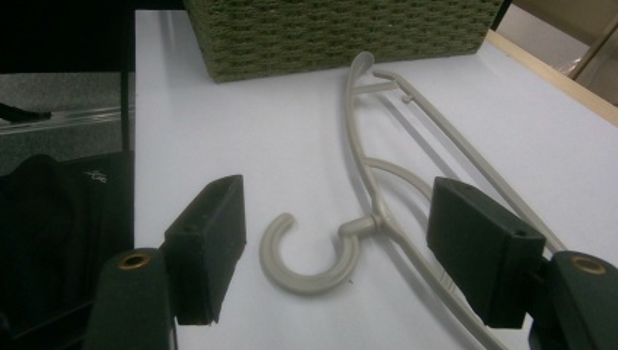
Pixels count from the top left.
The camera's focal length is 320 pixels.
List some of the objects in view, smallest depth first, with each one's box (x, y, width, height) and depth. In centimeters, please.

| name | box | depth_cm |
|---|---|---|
| gray plastic hanger | [259, 52, 305, 297] | 22.0 |
| black bag | [0, 153, 134, 196] | 26.4 |
| green woven basket | [184, 0, 317, 82] | 31.4 |

